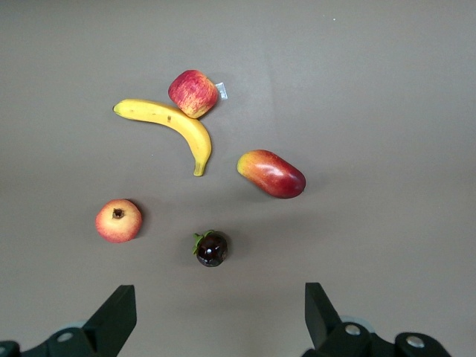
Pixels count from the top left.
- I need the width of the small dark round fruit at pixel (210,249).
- 5.8 cm
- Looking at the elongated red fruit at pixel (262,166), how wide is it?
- 6.0 cm
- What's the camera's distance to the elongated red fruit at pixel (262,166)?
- 48.0 cm
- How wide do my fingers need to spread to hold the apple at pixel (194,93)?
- 7.0 cm
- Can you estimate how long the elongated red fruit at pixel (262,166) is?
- 11.5 cm
